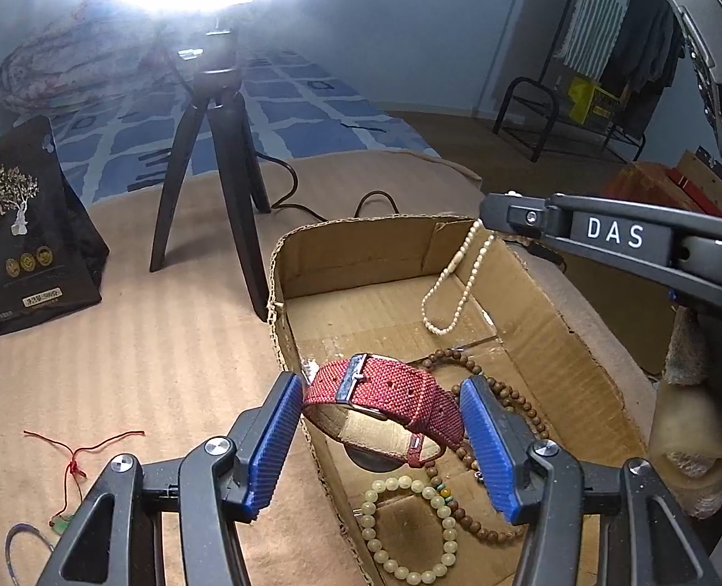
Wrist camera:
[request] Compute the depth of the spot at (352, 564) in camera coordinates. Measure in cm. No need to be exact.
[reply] 14
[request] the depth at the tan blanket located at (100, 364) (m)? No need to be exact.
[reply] 0.19
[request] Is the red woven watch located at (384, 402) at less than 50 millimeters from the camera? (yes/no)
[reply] No.
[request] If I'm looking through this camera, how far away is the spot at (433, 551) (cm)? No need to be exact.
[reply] 15
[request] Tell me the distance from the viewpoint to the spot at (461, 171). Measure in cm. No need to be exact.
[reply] 48
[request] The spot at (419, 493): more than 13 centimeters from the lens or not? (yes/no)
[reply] Yes.
